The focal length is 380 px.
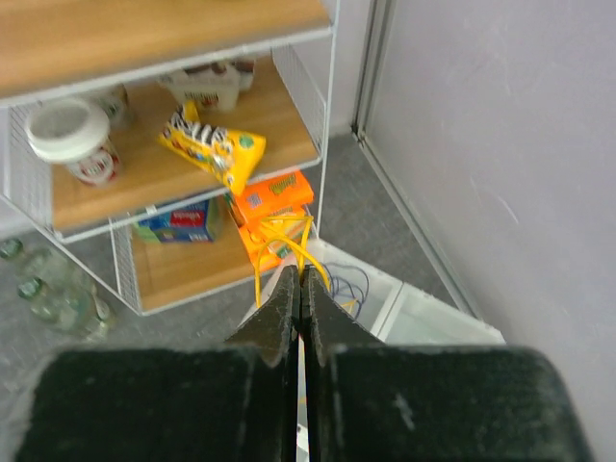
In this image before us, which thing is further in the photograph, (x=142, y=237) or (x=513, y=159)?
(x=142, y=237)

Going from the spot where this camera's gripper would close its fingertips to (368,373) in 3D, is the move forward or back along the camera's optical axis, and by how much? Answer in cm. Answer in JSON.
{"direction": "back", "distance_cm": 11.6}

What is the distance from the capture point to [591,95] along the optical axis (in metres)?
0.35

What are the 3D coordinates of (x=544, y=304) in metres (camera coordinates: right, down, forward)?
(0.312, 0.096, 0.489)

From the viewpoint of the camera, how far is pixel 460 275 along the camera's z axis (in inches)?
25.88

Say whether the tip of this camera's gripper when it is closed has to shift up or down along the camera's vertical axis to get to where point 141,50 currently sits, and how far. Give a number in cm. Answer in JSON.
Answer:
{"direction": "up", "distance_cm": 14.7}

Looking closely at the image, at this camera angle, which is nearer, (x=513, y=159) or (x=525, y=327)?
(x=513, y=159)

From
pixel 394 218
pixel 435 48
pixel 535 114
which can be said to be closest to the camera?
pixel 535 114

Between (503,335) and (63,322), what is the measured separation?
640 millimetres

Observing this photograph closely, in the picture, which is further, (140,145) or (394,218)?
(394,218)

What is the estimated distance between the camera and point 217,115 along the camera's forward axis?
0.45 m

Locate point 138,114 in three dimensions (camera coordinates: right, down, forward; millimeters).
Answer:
(-203, -142, 450)

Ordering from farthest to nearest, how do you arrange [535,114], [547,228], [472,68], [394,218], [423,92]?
[394,218] > [423,92] > [472,68] > [547,228] > [535,114]

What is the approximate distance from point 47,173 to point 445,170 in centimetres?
54.0

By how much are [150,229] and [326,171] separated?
33.7 centimetres

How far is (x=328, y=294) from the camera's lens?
117 millimetres

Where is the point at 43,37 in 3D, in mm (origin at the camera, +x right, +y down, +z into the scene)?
(-191, -142, 271)

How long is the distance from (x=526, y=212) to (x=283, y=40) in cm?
36.4

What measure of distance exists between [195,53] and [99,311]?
16.32 inches

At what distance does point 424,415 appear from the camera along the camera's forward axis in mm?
31

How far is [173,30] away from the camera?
0.28m

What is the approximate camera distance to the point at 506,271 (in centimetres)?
53.9

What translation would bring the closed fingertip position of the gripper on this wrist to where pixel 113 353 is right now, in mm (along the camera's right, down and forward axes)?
(-16, -7, -115)

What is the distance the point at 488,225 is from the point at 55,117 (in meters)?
0.55

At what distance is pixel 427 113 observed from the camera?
59.2 centimetres

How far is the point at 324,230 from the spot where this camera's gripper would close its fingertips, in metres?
0.52

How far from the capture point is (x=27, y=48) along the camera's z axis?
265 mm
